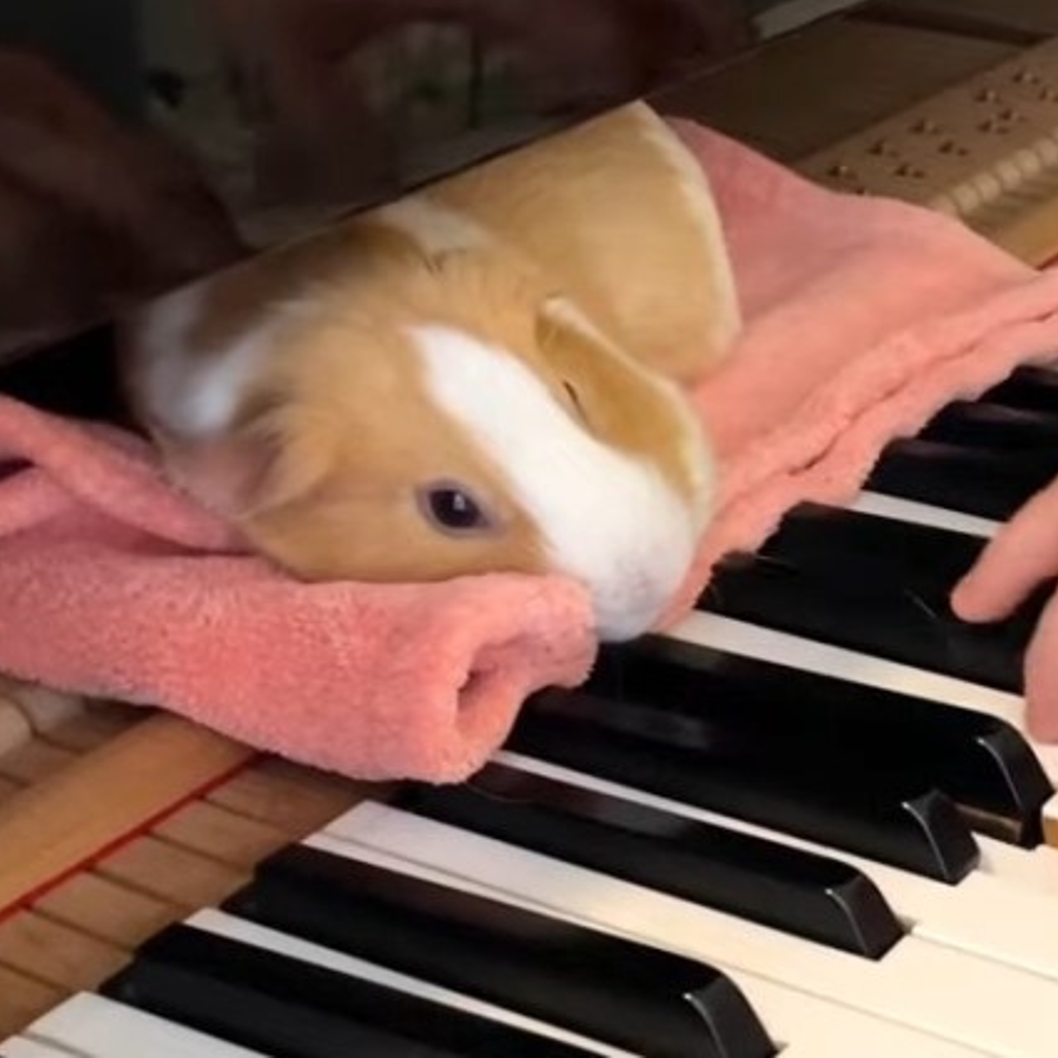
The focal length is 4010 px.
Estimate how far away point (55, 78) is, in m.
0.682
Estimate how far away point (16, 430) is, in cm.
79.0
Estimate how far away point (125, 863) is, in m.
0.755
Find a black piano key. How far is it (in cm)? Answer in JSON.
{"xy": [669, 855], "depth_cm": 74.6}
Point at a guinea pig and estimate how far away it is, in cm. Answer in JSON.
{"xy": [465, 378], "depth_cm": 81.3}
